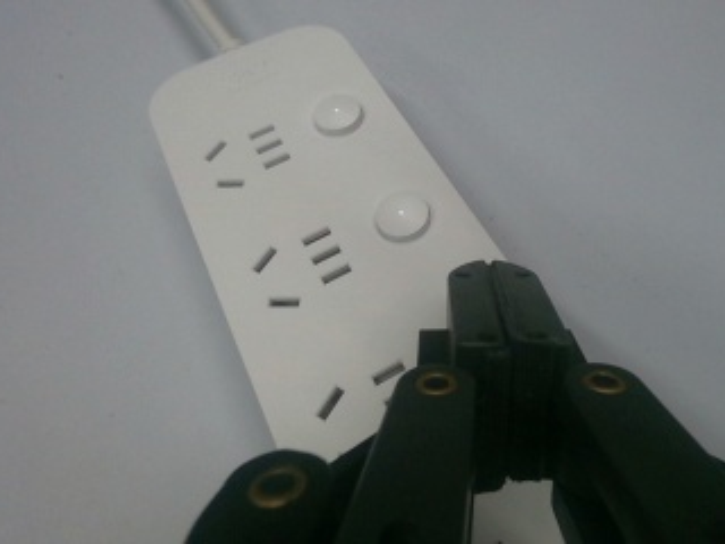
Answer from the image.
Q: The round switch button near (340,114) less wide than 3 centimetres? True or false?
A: True
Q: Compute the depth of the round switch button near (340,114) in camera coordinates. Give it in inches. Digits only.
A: 5.5
